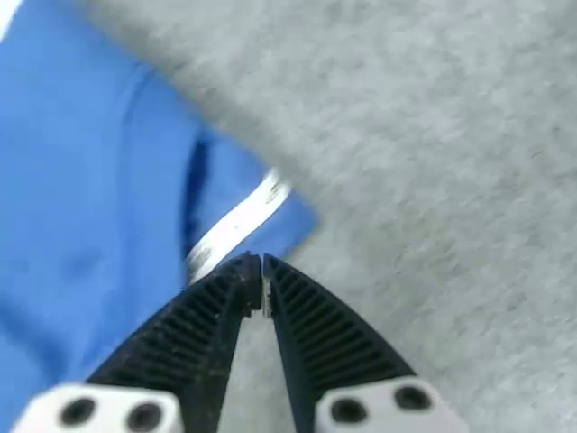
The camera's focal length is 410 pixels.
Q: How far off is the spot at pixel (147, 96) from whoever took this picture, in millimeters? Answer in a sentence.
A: In camera coordinates, the spot at pixel (147, 96) has a depth of 131 mm.
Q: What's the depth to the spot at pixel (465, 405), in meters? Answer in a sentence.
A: Looking through the camera, the spot at pixel (465, 405) is about 0.198 m away.
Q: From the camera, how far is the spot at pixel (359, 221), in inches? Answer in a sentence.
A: The camera is separated from the spot at pixel (359, 221) by 6.1 in.
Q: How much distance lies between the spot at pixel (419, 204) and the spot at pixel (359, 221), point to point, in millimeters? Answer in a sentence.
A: As the crow flies, the spot at pixel (419, 204) to the spot at pixel (359, 221) is 24 mm.
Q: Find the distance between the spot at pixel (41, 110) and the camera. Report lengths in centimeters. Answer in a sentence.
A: The spot at pixel (41, 110) lies at roughly 13.2 cm from the camera.
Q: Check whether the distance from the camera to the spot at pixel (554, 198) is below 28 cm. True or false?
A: True
